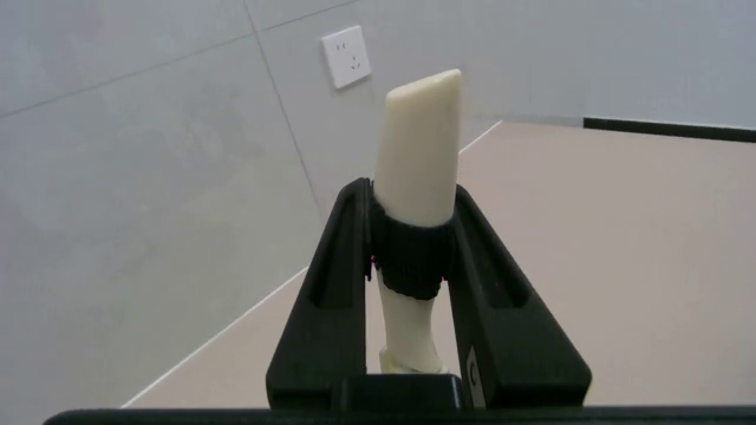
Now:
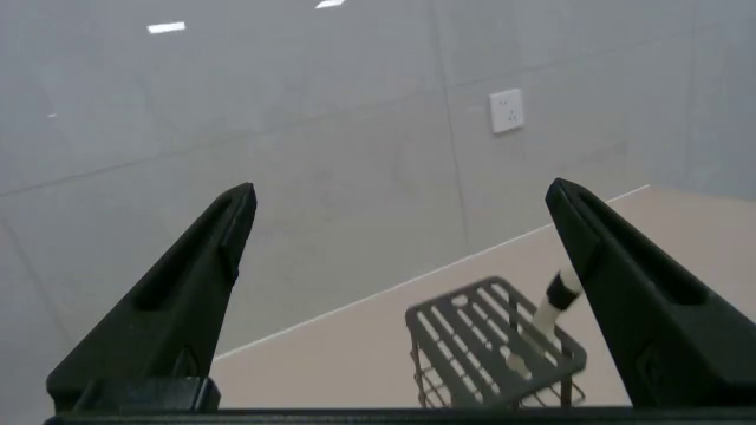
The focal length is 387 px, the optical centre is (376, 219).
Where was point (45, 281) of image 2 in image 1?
out of view
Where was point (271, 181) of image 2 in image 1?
out of view
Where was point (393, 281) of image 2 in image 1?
[241, 305]
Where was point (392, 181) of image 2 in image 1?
[205, 178]
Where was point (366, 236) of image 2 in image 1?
[184, 263]
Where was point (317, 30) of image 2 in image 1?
out of view
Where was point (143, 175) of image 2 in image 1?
out of view
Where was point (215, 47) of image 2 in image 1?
out of view
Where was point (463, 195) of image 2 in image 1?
[311, 174]
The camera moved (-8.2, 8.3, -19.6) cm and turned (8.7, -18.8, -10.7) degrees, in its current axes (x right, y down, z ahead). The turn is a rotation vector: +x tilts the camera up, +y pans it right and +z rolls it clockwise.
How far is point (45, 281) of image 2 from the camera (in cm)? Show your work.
Match in image 1: out of view, so can't triangulate
Depth by eye ≈ 59.3 cm
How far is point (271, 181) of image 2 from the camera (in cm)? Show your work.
Match in image 1: out of view, so can't triangulate
Depth by eye ≈ 70.7 cm
